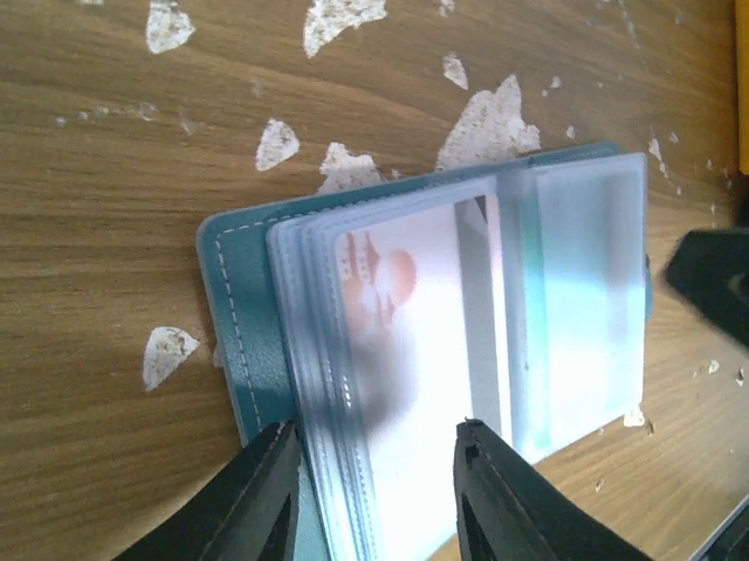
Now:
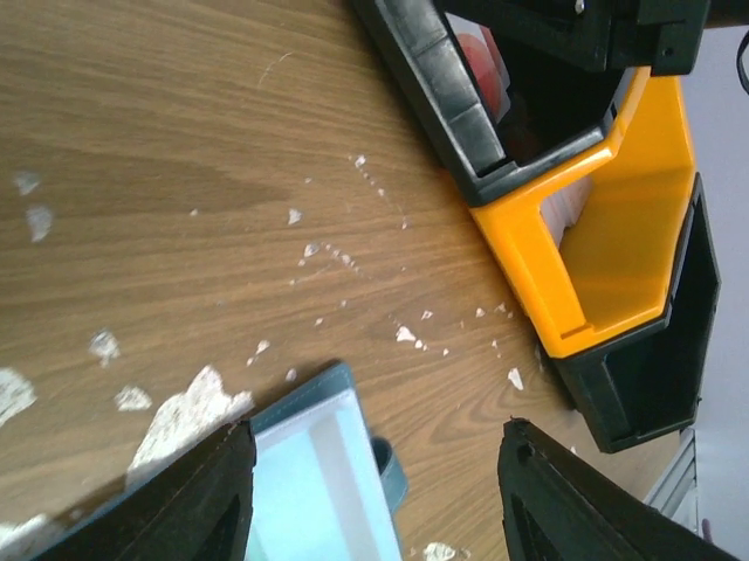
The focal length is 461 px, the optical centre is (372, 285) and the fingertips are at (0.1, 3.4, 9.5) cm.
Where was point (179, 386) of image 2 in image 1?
[491, 81]
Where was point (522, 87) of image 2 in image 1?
out of view
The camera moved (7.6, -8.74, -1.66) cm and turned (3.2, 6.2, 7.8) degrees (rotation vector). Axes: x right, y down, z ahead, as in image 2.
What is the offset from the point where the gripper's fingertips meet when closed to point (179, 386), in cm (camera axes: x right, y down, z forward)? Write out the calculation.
Same point in image 1: (491, 81)
Lens distortion: small
Corrected for the turn = (491, 81) rotated by (-3.2, -6.2, -7.8) degrees = (411, 104)
Disparity in y = 104 - 386 = -282 px
Pixels from centre = 104 - 285 = -181 px
Depth = (focal length × move down - pixels from centre × move ahead) / disparity = (461 × (-8.74) - (-181) × (-1.66)) / (-282) = (-4029.14 - 300.46) / (-282) = -4329.6 / (-282) = 15.4 cm
Right of the camera = (x - centre x) × depth / focal length = (179 - 372) × 15.4 / 461 = -6.4 cm
Down from the camera = (y - centre y) × depth / focal length = (386 - 285) × 15.4 / 461 = 3.4 cm
Offset = (right, down, depth) - fingertips = (-6.4, 3.4, 15.4) - (0.1, 3.4, 9.5) = (-6.5, 0.0, 5.9) cm
Is that point where the fingertips would close? no
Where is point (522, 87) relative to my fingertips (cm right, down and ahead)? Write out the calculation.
Same point in image 1: out of view, so can't triangulate
Estimated depth ≈ 25.0 cm
Right of the camera ≈ 8.2 cm
Down from the camera ≈ -10.9 cm
Offset = (right, down, depth) - fingertips = (8.2, -10.9, 25.0) - (0.1, 3.4, 9.5) = (8.1, -14.3, 15.5) cm
Is that point where the fingertips would close? no
